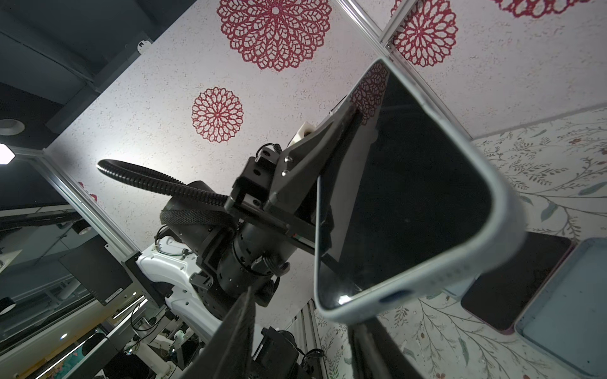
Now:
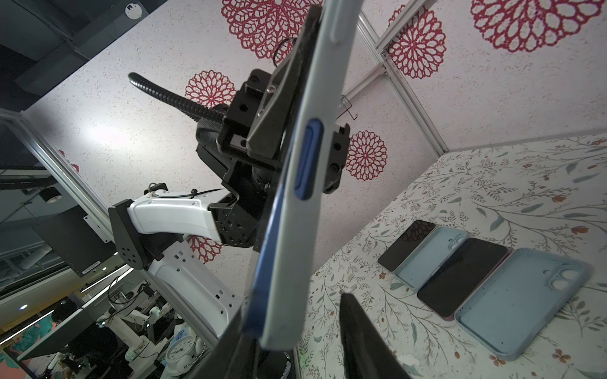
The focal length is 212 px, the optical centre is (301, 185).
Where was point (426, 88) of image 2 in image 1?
[439, 75]
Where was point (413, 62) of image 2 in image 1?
[421, 50]
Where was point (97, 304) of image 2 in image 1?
[121, 332]
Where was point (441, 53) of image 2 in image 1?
[452, 34]
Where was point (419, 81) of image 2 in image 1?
[430, 68]
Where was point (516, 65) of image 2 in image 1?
[544, 31]
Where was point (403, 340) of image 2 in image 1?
[452, 360]
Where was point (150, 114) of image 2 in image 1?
[159, 137]
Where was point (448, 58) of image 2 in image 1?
[461, 38]
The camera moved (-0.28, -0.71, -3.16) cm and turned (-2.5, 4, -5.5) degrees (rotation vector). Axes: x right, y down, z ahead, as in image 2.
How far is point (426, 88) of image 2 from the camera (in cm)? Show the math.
In image 1: (439, 75)
Lens distortion: small, but non-square pixels can throw off triangulation
Depth ≈ 70.4 cm
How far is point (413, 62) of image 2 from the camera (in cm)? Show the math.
In image 1: (421, 50)
Lens distortion: small, but non-square pixels can throw off triangulation
Depth ≈ 68.2 cm
